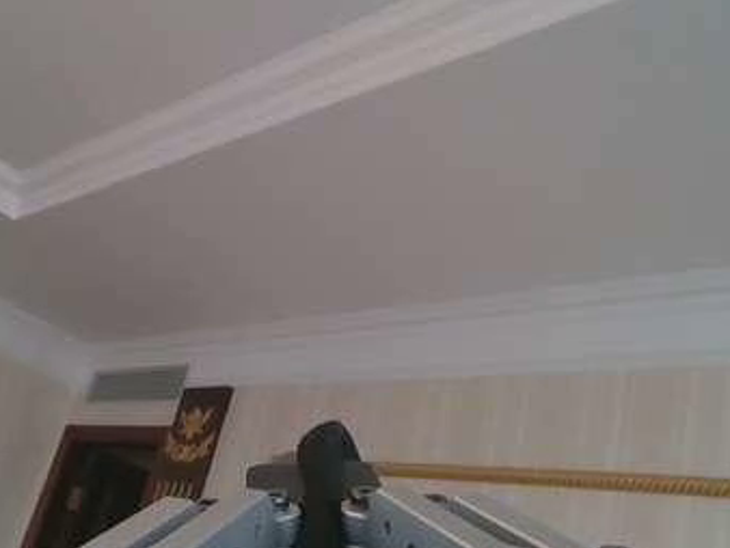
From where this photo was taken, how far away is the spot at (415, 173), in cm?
Approx. 210.0 centimetres.
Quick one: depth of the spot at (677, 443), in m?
Approx. 2.116 metres.
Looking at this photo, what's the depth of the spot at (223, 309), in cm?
Approx. 321.1 centimetres.
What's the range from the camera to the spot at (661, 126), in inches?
Approx. 69.4 inches.
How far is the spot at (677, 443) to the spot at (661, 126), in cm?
Approx. 79.5 centimetres.
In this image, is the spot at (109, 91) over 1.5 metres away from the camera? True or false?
True.
